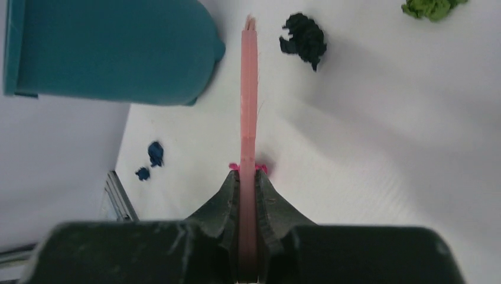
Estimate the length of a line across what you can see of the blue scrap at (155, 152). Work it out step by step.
True size ~ 5.8 cm
Opposite edges: (155, 141), (155, 165)
Size in the image = 165 - 141 = 24 px
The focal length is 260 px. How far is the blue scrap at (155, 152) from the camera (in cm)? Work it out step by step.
Distance = focal length * true size / size in the image = 260 * 5.8 / 24 = 62.8 cm
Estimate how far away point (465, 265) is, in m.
0.211
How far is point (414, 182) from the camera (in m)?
0.239
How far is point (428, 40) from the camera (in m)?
0.235
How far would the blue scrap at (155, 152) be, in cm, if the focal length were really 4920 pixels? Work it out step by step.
Distance = focal length * true size / size in the image = 4920 * 5.8 / 24 = 1189.0 cm
